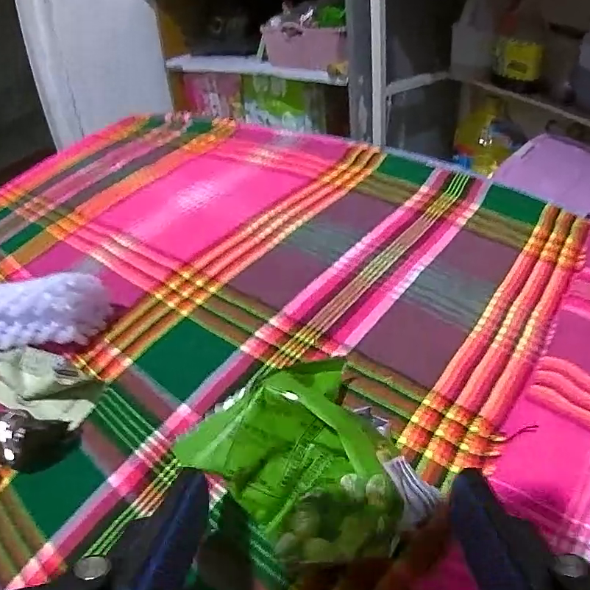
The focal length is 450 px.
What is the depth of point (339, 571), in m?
0.13
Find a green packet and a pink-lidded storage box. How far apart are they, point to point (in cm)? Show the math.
Green packet: at (298, 458), depth ≈ 12.3 cm
Pink-lidded storage box: at (293, 46), depth ≈ 78.2 cm
Gap in the image plane ≈ 69.3 cm
Depth gap = 78.2 - 12.3 = 65.9 cm
Total distance = √(gap in the image plane² + depth gap²) = √(69.3² + 65.9²) = 95.6 cm
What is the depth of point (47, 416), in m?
0.17
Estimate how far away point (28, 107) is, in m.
2.04
